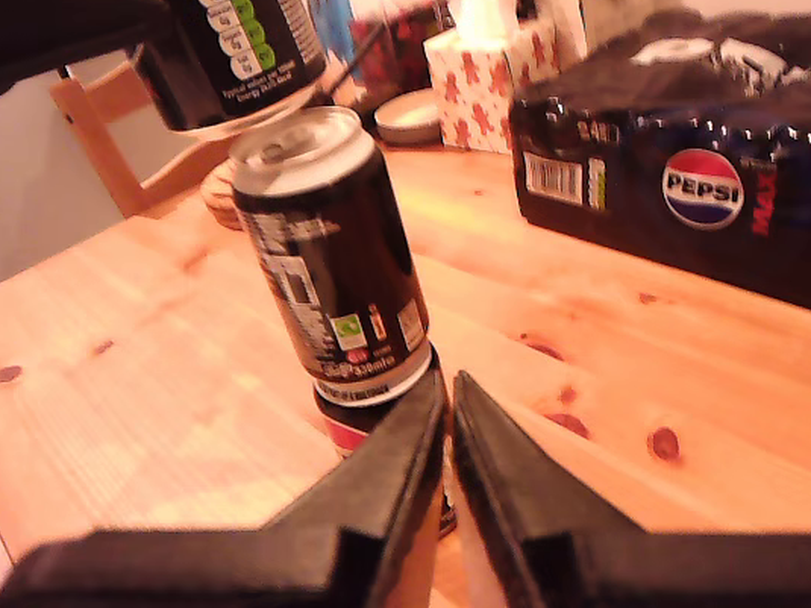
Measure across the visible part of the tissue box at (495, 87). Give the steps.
Physical size ~ 12.0 cm
Opposite edges: (490, 43), (503, 153)
Size in pixels = sqrt((503 - 490)**2 + (153 - 43)**2) = 111 px
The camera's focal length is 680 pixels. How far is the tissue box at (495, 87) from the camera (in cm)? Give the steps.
Depth = focal length * physical size / size in pixels = 680 * 12.0 / 111 = 73.5 cm
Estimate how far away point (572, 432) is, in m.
0.41
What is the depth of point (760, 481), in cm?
35.4
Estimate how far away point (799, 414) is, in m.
0.38
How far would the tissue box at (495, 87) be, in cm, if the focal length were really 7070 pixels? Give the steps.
Depth = focal length * physical size / size in pixels = 7070 * 12.0 / 111 = 764.3 cm
